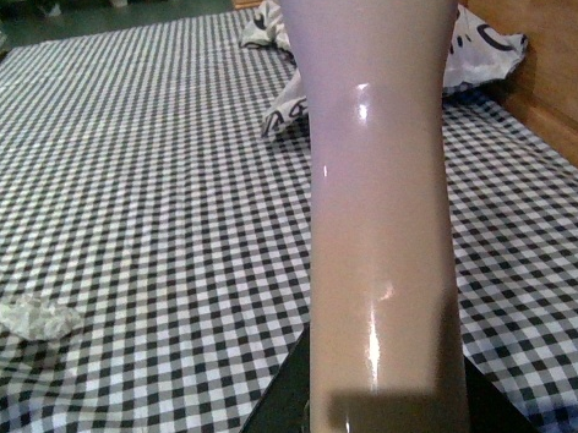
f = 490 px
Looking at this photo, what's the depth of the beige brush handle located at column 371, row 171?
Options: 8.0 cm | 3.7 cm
8.0 cm
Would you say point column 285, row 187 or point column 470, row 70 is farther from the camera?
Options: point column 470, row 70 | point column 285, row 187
point column 470, row 70
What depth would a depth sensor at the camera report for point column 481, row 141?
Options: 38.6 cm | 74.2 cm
74.2 cm
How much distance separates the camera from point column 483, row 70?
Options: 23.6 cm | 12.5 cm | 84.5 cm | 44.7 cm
84.5 cm
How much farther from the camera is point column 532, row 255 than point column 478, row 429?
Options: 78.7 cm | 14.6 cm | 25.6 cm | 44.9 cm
44.9 cm
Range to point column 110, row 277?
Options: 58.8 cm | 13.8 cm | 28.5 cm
58.8 cm
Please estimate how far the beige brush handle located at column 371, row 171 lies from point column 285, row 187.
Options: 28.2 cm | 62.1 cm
62.1 cm
